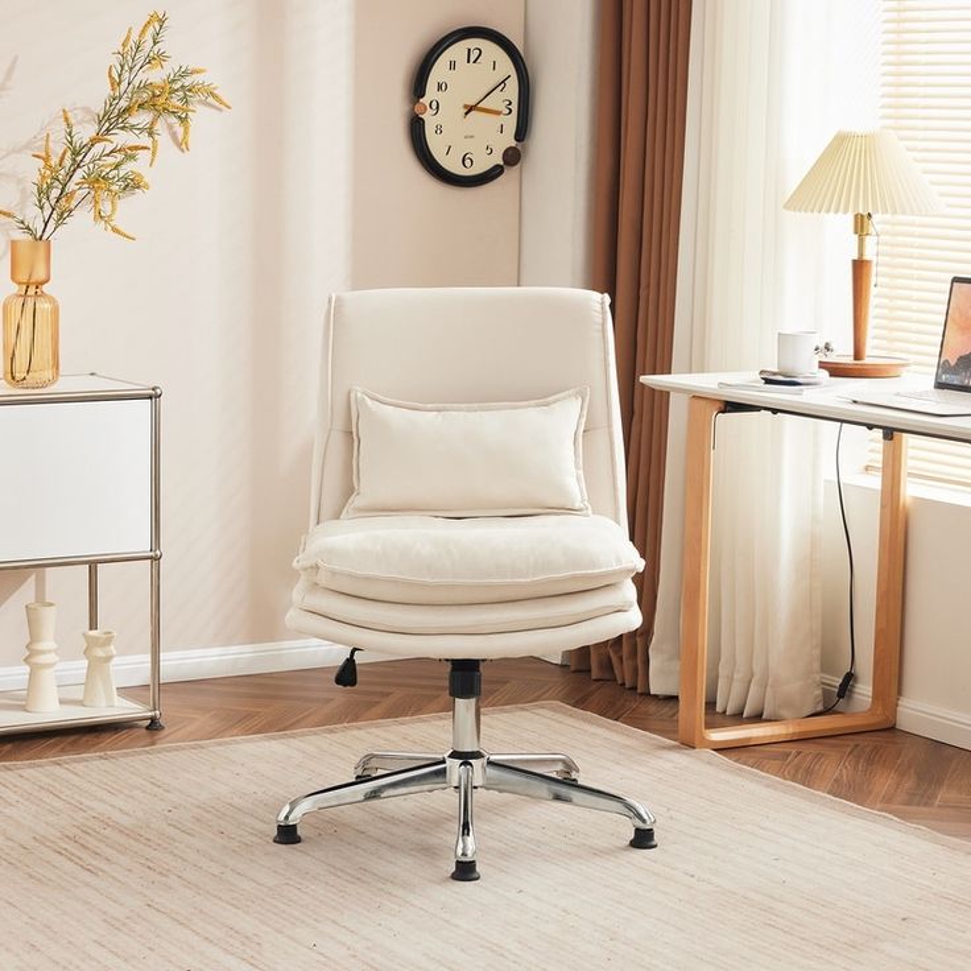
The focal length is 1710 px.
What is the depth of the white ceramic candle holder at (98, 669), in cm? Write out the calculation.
Edge pixels: (102, 630), (99, 709)
True size ≈ 17.8 cm
Size in the image = √((102 - 99)² + (709 - 630)²) = 79 px
Distance from the camera = focal length × true size / size in the image = 1710 × 17.8 / 79 = 385.3 cm
